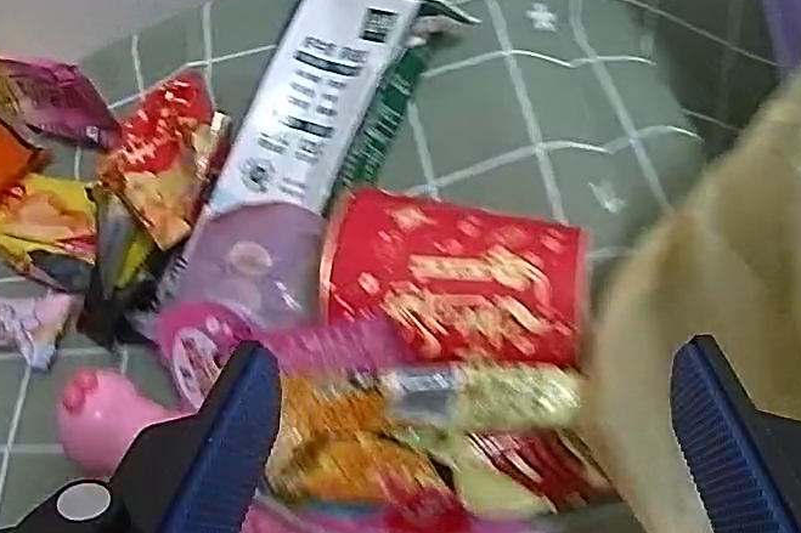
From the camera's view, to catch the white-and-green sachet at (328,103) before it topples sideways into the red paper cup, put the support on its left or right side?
right

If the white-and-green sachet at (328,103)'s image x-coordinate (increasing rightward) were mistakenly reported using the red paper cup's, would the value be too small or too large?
too large

